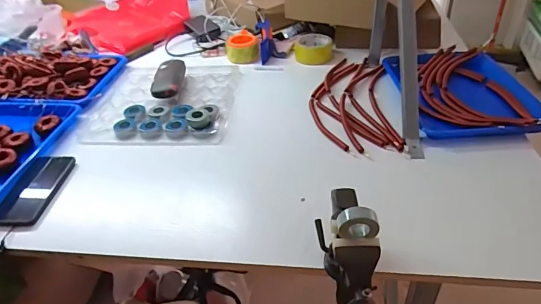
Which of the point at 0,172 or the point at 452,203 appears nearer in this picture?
the point at 452,203

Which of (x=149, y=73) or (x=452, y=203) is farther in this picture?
(x=149, y=73)

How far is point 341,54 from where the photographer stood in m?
1.051

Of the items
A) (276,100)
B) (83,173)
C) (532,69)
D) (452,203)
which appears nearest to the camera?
(452,203)

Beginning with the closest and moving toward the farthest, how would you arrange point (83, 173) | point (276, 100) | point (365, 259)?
point (365, 259)
point (83, 173)
point (276, 100)

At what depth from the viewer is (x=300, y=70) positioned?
0.965 m

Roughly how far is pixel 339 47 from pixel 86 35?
0.707m

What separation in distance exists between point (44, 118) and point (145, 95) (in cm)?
22.1

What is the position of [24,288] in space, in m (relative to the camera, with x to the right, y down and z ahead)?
(-0.824, 0.457, 1.330)

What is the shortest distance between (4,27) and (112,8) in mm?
336

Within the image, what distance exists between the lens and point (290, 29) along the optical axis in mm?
1169

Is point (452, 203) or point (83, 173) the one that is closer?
point (452, 203)

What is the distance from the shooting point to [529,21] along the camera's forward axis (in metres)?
2.218

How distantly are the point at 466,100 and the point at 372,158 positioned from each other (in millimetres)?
310

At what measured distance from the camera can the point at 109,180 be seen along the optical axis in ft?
2.320

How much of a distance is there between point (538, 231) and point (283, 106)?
1.640 feet

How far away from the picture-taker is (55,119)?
0.820 metres

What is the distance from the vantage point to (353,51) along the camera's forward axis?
1040mm

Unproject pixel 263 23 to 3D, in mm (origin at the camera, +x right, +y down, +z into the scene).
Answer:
(-19, -353, 1088)

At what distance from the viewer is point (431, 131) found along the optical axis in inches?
29.09

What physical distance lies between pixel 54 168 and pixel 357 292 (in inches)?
23.08

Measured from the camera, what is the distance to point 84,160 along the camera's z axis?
74.2 cm

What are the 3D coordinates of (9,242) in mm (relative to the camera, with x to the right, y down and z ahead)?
(-397, 138, 603)
